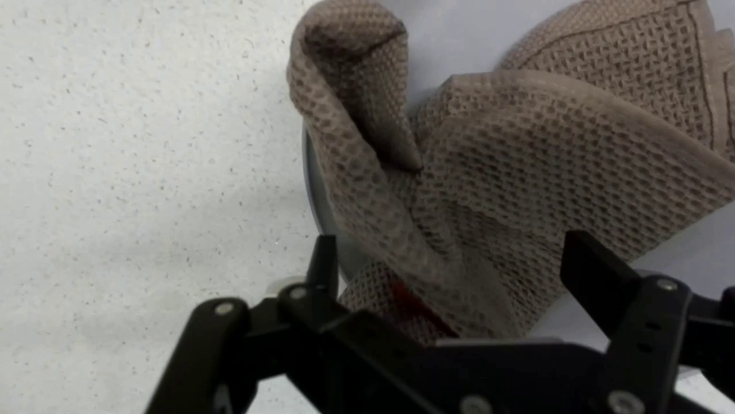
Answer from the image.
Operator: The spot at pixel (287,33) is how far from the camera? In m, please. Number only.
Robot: 0.221
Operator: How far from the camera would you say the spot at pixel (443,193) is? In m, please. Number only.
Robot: 0.192
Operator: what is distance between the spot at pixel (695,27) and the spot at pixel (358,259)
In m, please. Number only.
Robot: 0.190
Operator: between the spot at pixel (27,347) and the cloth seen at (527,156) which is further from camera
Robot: spot at pixel (27,347)
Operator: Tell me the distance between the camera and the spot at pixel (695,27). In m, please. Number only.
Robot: 0.177
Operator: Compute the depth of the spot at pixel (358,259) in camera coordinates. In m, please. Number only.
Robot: 0.244
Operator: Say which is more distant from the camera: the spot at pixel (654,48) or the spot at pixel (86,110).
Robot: spot at pixel (86,110)
